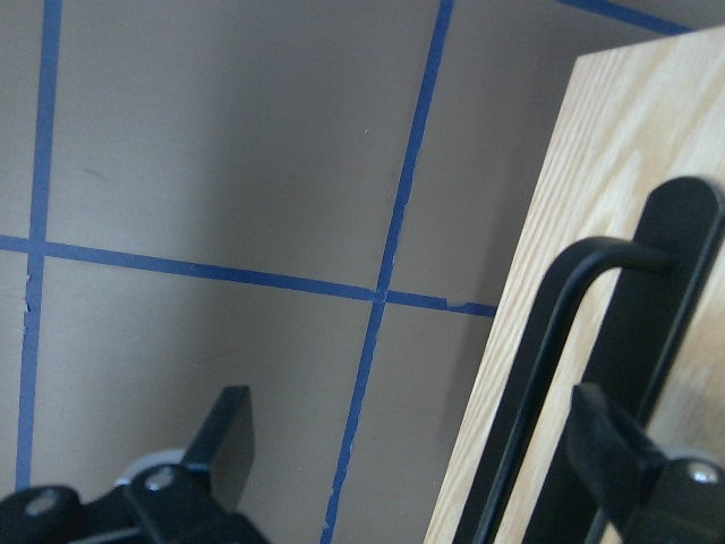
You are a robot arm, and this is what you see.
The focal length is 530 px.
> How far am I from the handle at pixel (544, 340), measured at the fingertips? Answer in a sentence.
The gap from the gripper tips to the handle at pixel (544, 340) is around 43 millimeters.
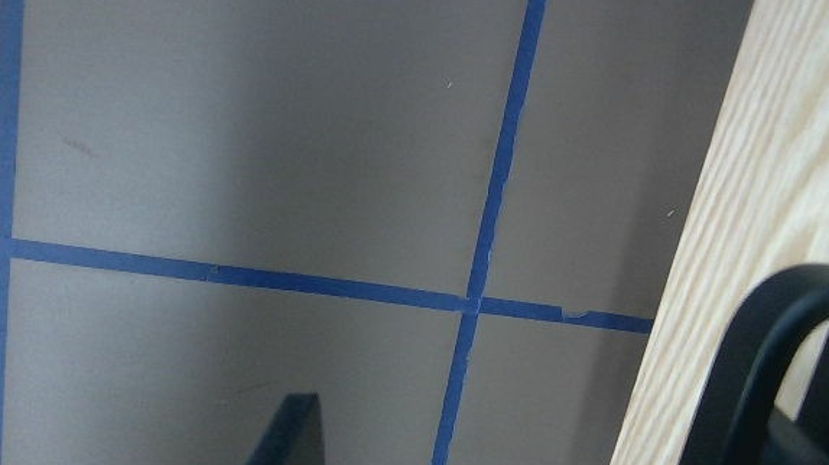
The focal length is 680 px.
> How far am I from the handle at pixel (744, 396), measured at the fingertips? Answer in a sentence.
The gap from the gripper tips to the handle at pixel (744, 396) is around 55 millimeters.
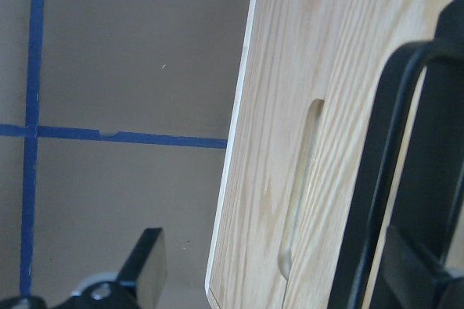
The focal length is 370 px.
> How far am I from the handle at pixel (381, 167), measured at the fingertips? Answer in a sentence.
The gap from the gripper tips to the handle at pixel (381, 167) is around 56 millimeters.
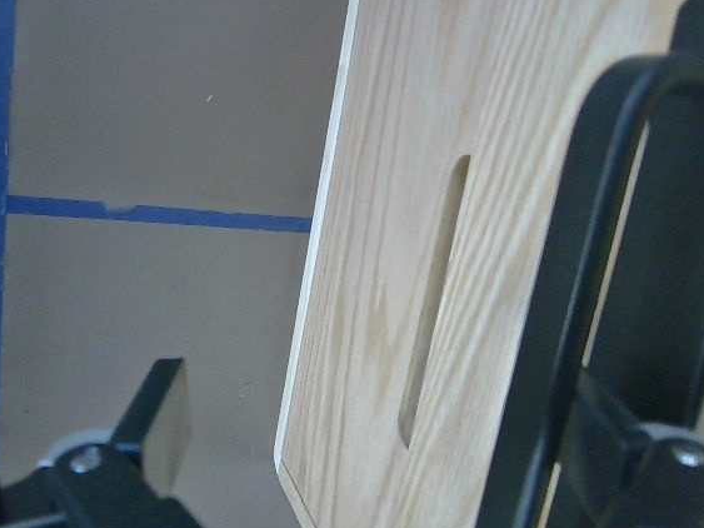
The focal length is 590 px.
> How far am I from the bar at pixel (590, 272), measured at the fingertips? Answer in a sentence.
The gap from the gripper tips to the bar at pixel (590, 272) is around 68 millimeters.
